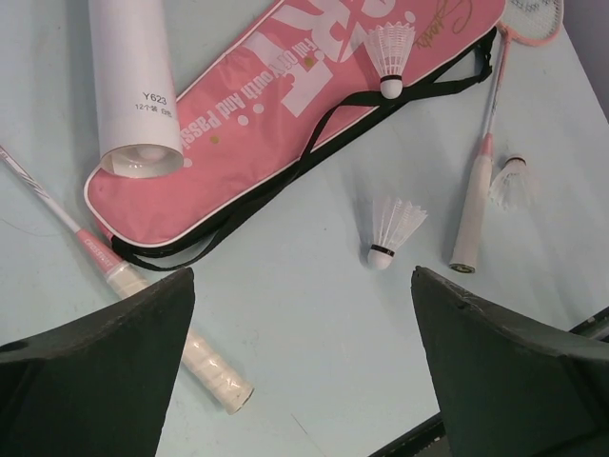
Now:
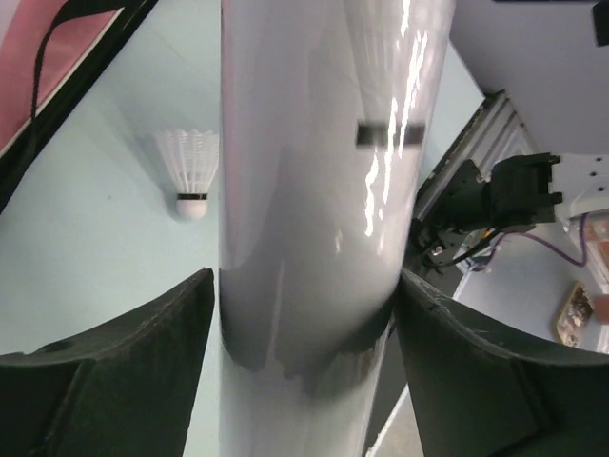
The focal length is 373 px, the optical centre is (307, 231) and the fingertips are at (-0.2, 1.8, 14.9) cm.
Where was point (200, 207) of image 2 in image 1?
[386, 260]
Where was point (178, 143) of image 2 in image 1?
[392, 208]
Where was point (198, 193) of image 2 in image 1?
[389, 249]
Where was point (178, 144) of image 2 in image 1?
[392, 209]
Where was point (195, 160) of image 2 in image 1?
[399, 223]
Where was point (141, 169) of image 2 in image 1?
[353, 220]
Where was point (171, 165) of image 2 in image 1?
[378, 223]
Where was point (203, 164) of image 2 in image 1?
[403, 228]
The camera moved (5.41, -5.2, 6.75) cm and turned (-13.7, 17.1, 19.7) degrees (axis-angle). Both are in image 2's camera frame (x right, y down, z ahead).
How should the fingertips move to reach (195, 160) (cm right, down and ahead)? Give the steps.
Match in image 1: (399, 223)
Lens distortion: small
Corrected for the turn = (399, 223) rotated by (13.7, -17.1, -19.7) degrees = (265, 122)
Shift in x = 265 - 195 = 70 px
Pixels from centre = 265 - 307 = -42 px
Depth = (focal length * move right - pixels from centre * move ahead) / shift = (373 * 5.41 - (-42) * 6.75) / 70 = (2017.93 - (-283.5)) / 70 = 2301.43 / 70 = 32.9 cm
Right of the camera = (x - centre x) * depth / focal length = (195 - 307) * 32.9 / 373 = -9.9 cm
Down from the camera = (y - centre y) * depth / focal length = (160 - 231) * 32.9 / 373 = -6.3 cm
Offset = (right, down, depth) - fingertips = (-9.9, -6.3, 32.9) - (-0.2, 1.8, 14.9) = (-9.7, -8.1, 18.0) cm
Is that point where the fingertips would close? no
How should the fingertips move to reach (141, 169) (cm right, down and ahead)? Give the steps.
Match in image 1: (353, 220)
Lens distortion: small
Corrected for the turn = (353, 220) rotated by (13.7, -17.1, -19.7) degrees = (219, 133)
Shift in x = 219 - 141 = 78 px
Pixels from centre = 219 - 307 = -88 px
Depth = (focal length * move right - pixels from centre * move ahead) / shift = (373 * 5.41 - (-88) * 6.75) / 78 = (2017.93 - (-594)) / 78 = 2611.93 / 78 = 33.5 cm
Right of the camera ≈ -15.1 cm
Down from the camera ≈ -5.6 cm
Offset = (right, down, depth) - fingertips = (-15.1, -5.6, 33.5) - (-0.2, 1.8, 14.9) = (-14.9, -7.4, 18.6) cm
Is that point where the fingertips would close? no
